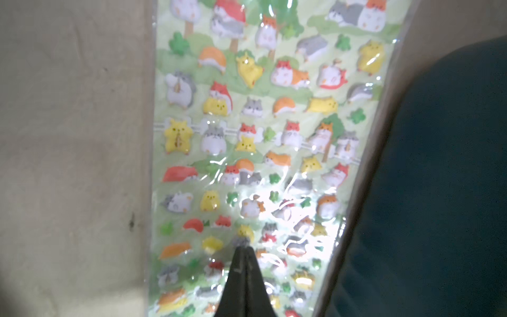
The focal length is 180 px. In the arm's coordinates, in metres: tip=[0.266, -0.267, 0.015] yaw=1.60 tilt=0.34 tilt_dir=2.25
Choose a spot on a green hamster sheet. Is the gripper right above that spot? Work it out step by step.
Green hamster sheet: pixel (270, 75)
Going straight down, the gripper lands at: (244, 250)
Error right in the picture ≈ 0.011 m
Error up in the picture ≈ 0.084 m
Picture right, in the arm's axes = (cos(yaw), sin(yaw)) = (cos(1.60), sin(1.60)) = (-0.029, 1.000)
Picture up, in the arm's axes = (-sin(yaw), cos(yaw)) = (-1.000, -0.029)
Move = error right * picture right + error up * picture up = 0.011 * (-0.029, 1.000) + 0.084 * (-1.000, -0.029) = (-0.084, 0.009) m
Target = tip + move = (0.266, -0.267) + (-0.084, 0.009) = (0.182, -0.258) m
Length of the move = sqrt((-0.084)^2 + 0.009^2) = 0.084 m
Lined up (within 0.02 m)? 0.084 >= 0.02, so no
